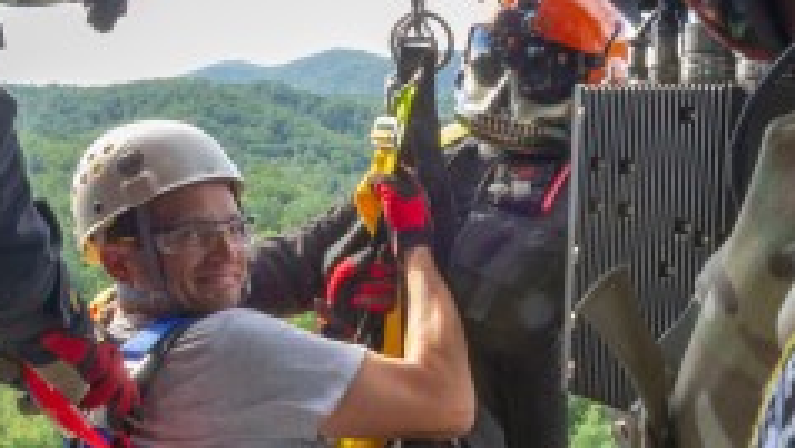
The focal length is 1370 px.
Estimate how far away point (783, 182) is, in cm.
74.6
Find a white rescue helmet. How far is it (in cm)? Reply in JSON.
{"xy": [141, 172], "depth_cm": 193.9}
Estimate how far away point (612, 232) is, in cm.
135.3
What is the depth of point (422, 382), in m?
1.887
